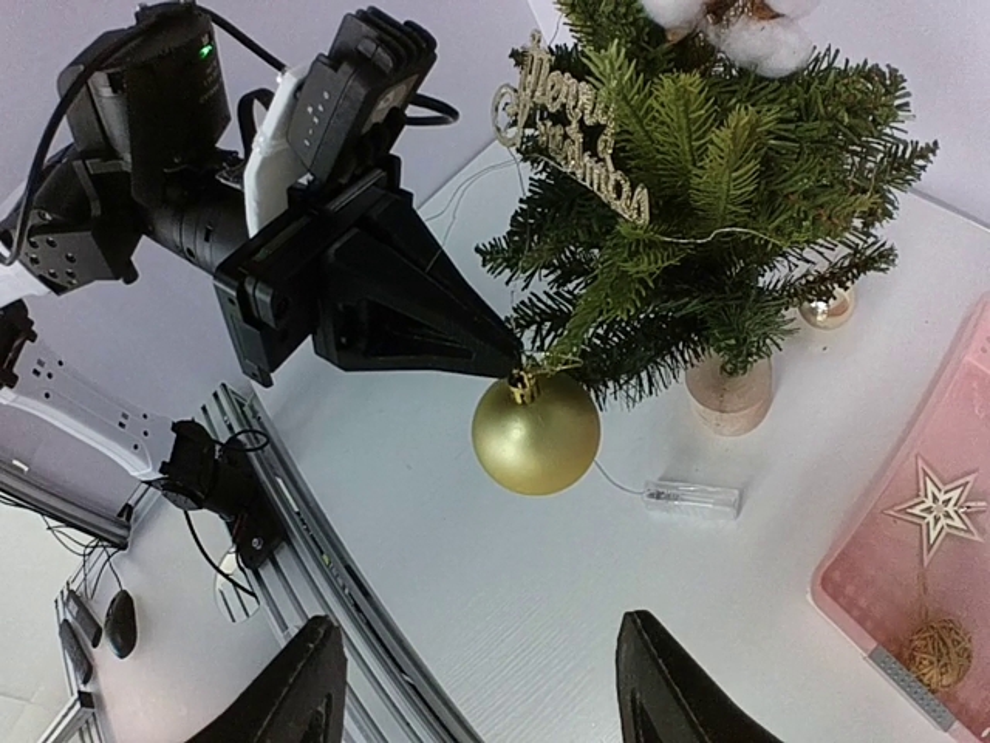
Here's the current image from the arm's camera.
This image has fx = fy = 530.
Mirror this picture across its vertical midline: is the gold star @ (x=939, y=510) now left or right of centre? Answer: Left
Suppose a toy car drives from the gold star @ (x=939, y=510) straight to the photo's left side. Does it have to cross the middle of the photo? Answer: Yes
